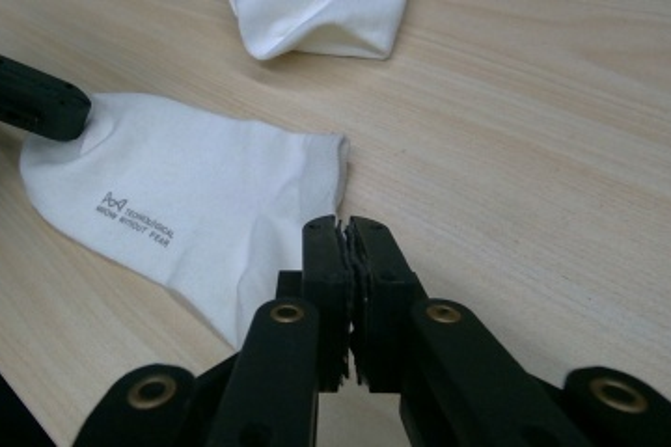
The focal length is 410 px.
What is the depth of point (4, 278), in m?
0.176
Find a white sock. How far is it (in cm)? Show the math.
Position in the image: (328, 27)
Edge pixels: (241, 29), (396, 29)
Apparent size = 396 - 241 = 155 px
Actual size ~ 7.2 cm
Depth = focal length * actual size / apparent size = 410 * 7.2 / 155 = 19.0 cm
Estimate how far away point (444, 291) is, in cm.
13.8
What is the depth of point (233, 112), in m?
0.193
